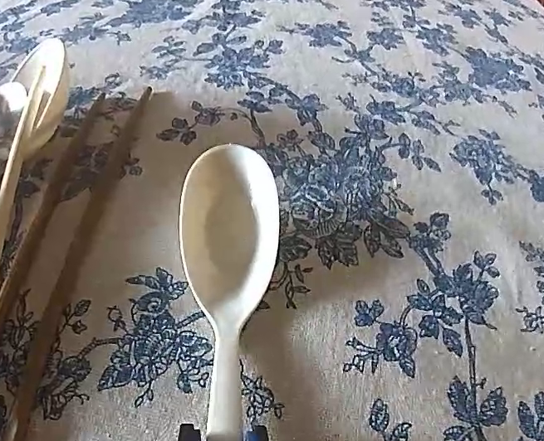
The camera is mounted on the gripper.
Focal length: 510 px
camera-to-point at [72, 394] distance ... 5.0 in.
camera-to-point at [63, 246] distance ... 6.5 in.
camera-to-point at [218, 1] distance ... 13.4 in.
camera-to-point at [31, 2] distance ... 13.4 in.
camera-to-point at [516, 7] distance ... 18.0 in.
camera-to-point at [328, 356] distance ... 5.7 in.
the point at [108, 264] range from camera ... 6.4 in.
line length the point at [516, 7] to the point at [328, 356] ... 18.7 in.
